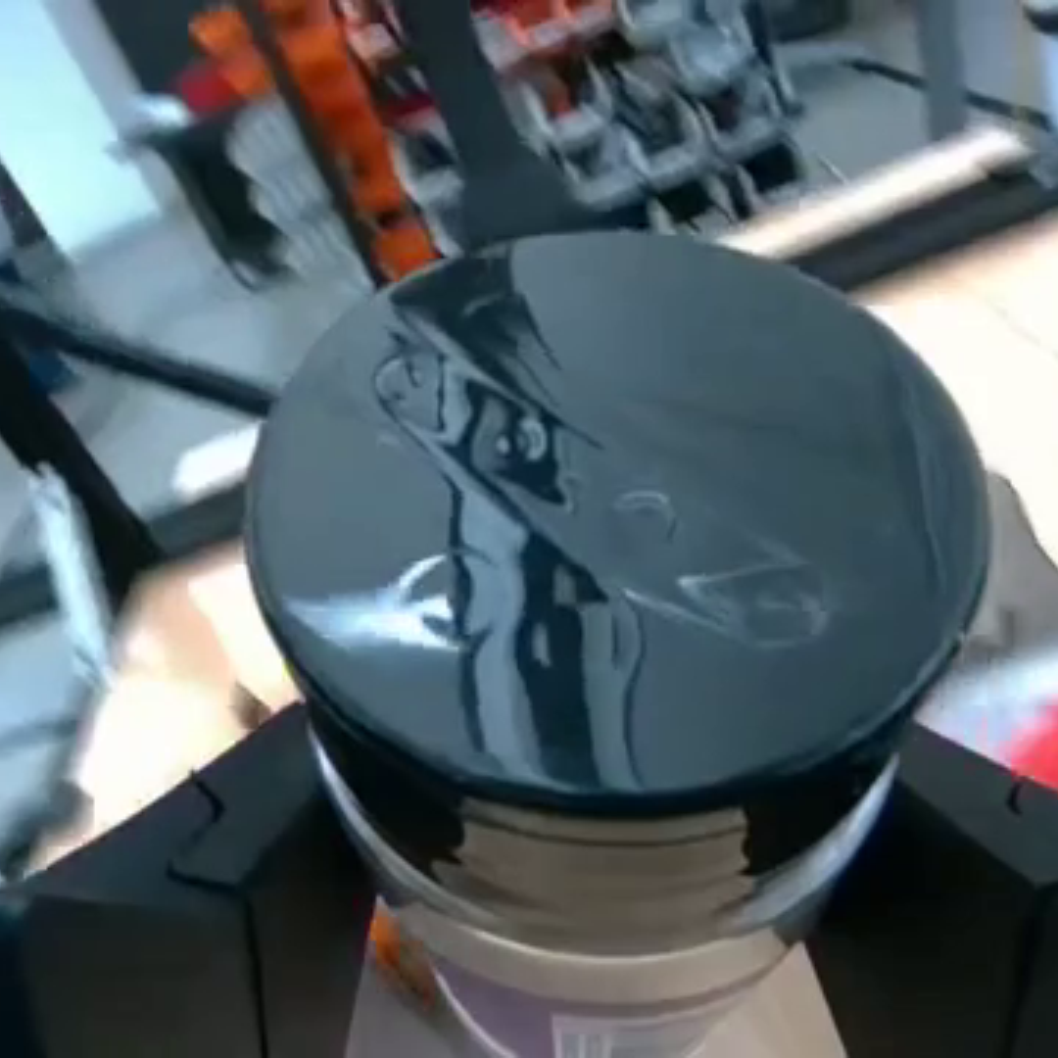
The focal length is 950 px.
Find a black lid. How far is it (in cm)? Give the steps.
Position in the image: (618, 486)
Edges: (250, 510), (987, 539)
Span in the image = sqrt((987 - 250)^2 + (539 - 510)^2) = 738 px
Actual span: about 4.3 cm
Depth = focal length * actual span / span in the image = 950 * 4.3 / 738 = 5.5 cm
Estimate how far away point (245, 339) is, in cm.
374.1
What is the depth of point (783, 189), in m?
2.17
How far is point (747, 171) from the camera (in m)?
2.15
